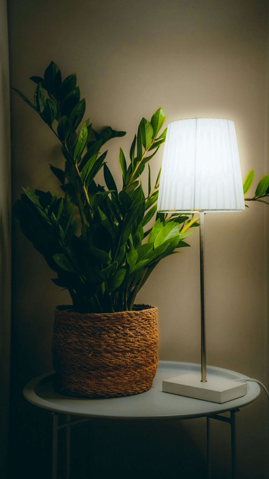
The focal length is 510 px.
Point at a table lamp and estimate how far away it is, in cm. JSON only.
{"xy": [201, 193], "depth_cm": 93.8}
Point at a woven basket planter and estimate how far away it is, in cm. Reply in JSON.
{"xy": [104, 351], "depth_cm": 96.1}
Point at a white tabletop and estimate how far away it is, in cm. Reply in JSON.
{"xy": [140, 401], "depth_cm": 96.7}
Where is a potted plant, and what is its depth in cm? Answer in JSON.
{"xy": [99, 246], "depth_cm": 92.3}
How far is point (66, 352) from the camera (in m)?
0.98
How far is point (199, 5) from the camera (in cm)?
127.6
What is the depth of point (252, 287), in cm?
128.2
